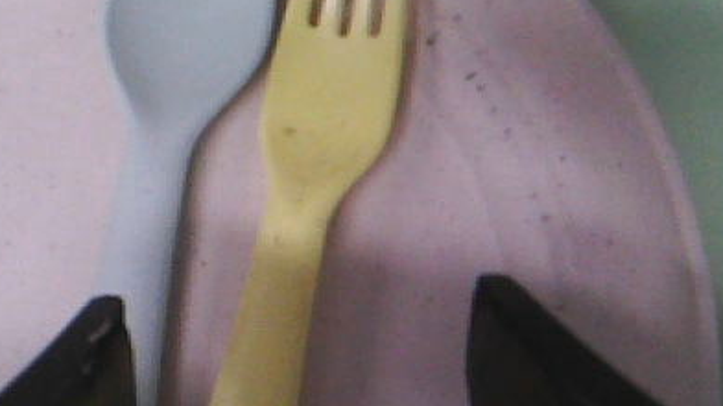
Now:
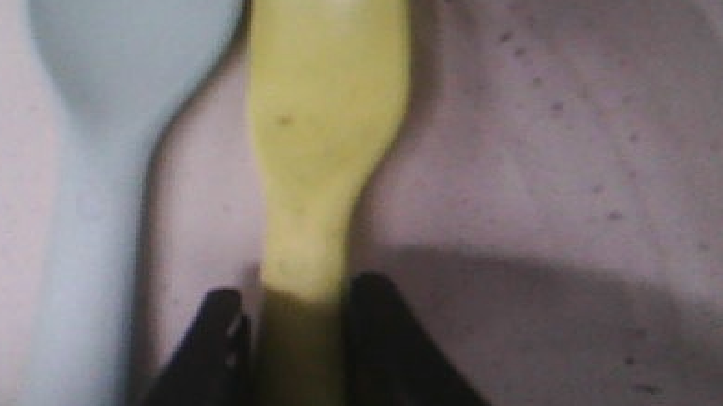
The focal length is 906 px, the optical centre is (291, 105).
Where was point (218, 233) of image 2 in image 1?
[240, 212]
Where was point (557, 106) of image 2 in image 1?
[508, 132]
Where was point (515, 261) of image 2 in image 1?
[469, 249]
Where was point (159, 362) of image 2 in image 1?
[189, 308]
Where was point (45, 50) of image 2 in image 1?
[117, 63]
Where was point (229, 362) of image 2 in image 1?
on the gripper
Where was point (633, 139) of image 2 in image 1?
[562, 159]
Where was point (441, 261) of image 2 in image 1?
[412, 246]
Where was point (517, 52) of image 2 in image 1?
[479, 89]
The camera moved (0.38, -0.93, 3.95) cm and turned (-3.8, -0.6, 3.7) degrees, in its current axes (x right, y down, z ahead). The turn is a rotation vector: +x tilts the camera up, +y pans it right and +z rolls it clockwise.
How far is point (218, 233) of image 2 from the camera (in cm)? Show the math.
Same point in image 1: (240, 212)
Lens distortion: small
Without the rotation = (240, 212) rotated by (3.8, 0.6, -3.7) degrees = (255, 154)
Shift in y = 154 - 233 = -79 px
Pixels from centre = 154 - 105 = 49 px
Depth = (focal length · move down - pixels from centre · move ahead) / shift = (906 · (-0.93) - 49 · 3.95) / (-79) = (-842.58 - 193.55) / (-79) = -1036.13 / (-79) = 13.1 cm
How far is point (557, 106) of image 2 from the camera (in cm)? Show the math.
Same point in image 1: (508, 132)
Lens distortion: small
Without the rotation = (508, 132) rotated by (3.8, 0.6, -3.7) degrees = (518, 58)
Shift in y = 58 - 106 = -48 px
Pixels from centre = 58 - 105 = -47 px
Depth = (focal length · move down - pixels from centre · move ahead) / shift = (906 · (-0.93) - (-47) · 3.95) / (-48) = (-842.58 - (-185.65)) / (-48) = -656.93 / (-48) = 13.7 cm
